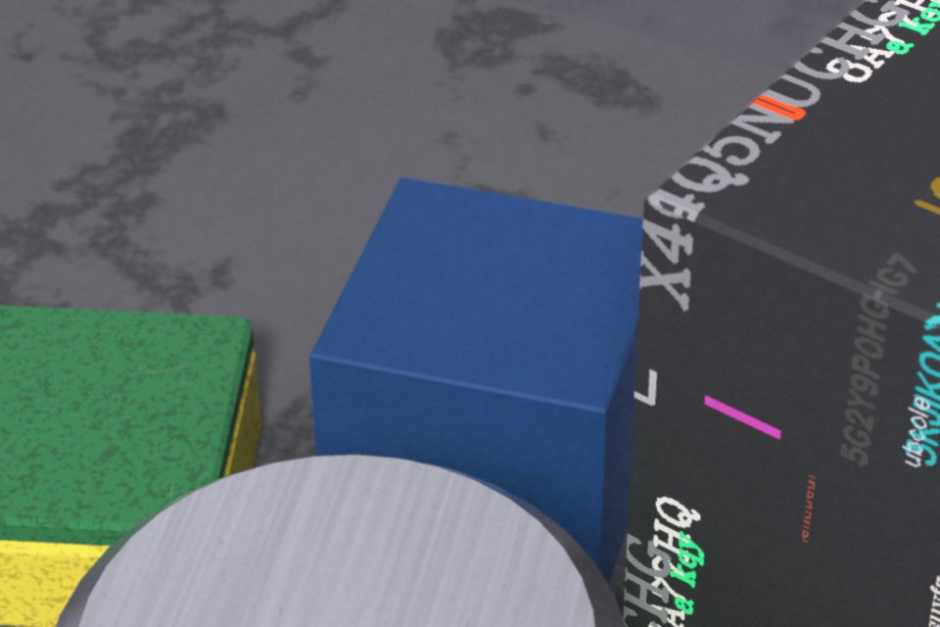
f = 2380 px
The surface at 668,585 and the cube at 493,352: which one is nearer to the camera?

The surface at 668,585.

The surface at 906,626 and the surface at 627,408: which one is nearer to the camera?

The surface at 906,626.

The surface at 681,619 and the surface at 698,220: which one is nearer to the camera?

The surface at 698,220.

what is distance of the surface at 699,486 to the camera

291 mm.

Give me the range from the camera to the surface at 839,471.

274 mm.

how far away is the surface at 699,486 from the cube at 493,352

118 mm.

